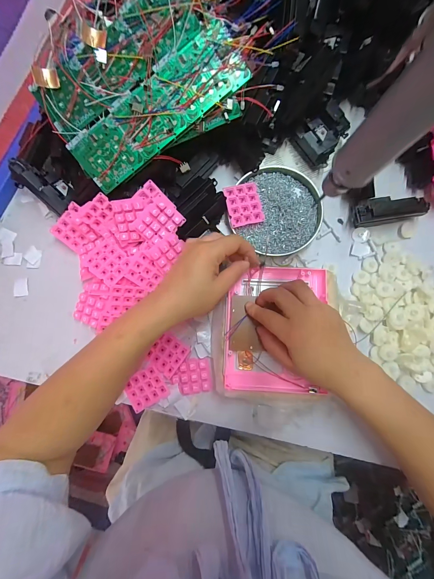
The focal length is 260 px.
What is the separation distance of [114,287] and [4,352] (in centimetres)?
21.2

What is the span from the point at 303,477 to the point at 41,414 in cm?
36.9

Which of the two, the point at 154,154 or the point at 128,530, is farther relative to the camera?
the point at 154,154

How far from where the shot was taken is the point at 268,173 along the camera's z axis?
0.396m

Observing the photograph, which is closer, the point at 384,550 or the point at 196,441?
the point at 196,441

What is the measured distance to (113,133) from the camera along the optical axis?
0.339m

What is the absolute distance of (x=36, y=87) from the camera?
0.324m

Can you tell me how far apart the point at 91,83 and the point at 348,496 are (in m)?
0.848

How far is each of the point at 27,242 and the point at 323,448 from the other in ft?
1.777

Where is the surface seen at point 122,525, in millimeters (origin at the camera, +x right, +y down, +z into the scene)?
(-92, 230, 254)

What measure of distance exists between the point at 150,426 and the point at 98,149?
445mm

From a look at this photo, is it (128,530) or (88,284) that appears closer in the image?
(128,530)

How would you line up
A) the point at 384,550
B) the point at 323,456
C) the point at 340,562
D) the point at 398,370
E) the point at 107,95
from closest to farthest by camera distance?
the point at 340,562 < the point at 107,95 < the point at 398,370 < the point at 323,456 < the point at 384,550

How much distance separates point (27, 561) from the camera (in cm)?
18.1

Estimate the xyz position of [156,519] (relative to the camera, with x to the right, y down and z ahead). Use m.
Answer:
(-0.061, 0.231, 0.262)

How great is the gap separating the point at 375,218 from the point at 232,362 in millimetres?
282

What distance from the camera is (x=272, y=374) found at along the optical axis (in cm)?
34.5

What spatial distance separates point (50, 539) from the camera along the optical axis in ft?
0.648

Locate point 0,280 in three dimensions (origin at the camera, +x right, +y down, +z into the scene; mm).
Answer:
(-342, -15, 410)

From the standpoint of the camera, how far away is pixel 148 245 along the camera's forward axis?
0.363 metres

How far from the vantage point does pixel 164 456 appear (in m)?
0.416

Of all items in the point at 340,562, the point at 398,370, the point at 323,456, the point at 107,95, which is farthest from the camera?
the point at 323,456

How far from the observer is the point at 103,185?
14.10 inches
